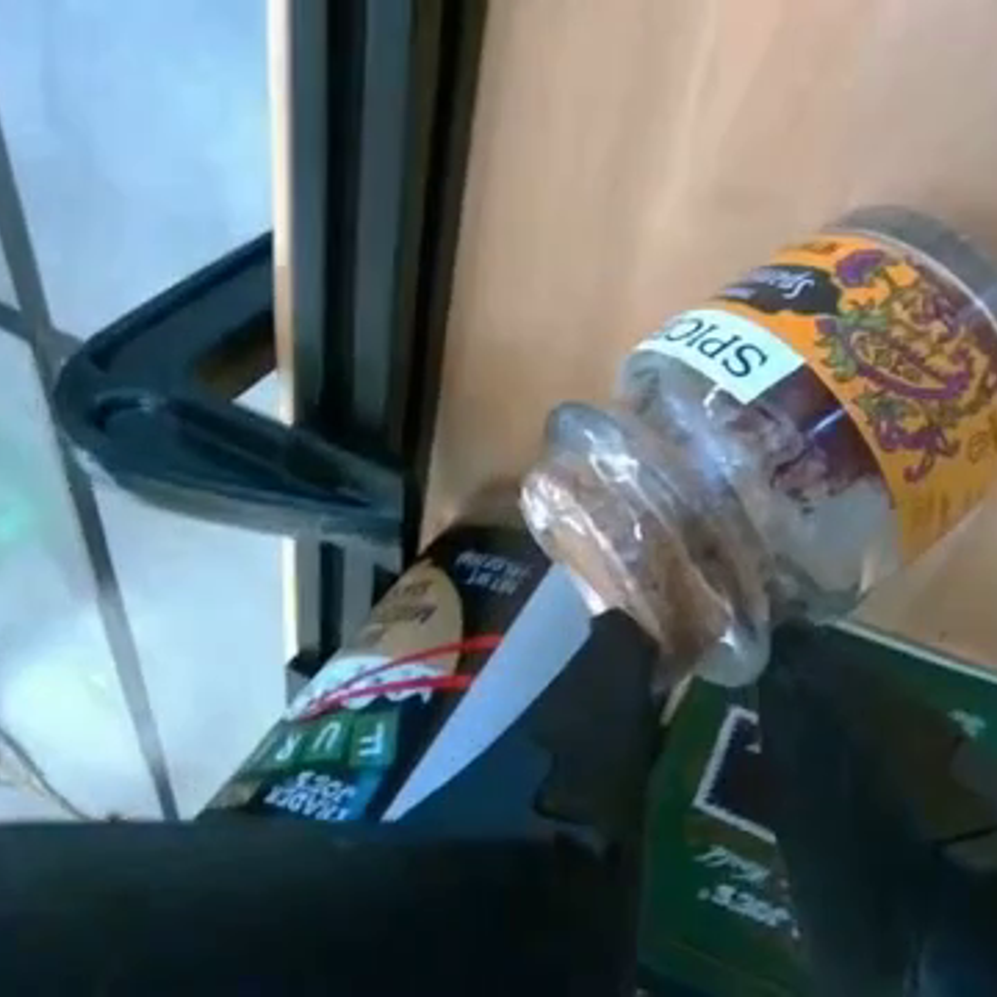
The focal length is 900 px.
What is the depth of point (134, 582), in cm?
206.5
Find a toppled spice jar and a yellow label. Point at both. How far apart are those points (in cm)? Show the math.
Toppled spice jar: pixel (810, 430), depth ≈ 10.1 cm
Yellow label: pixel (873, 314), depth ≈ 10.7 cm
Offset across the image ≈ 1.7 cm
Depth offset = 10.7 − 10.1 = 0.6 cm
Total distance = √(offset across the image² + depth offset²) = √(1.7² + 0.6²) = 1.8 cm
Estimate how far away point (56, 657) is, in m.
2.520
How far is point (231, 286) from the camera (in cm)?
20.0
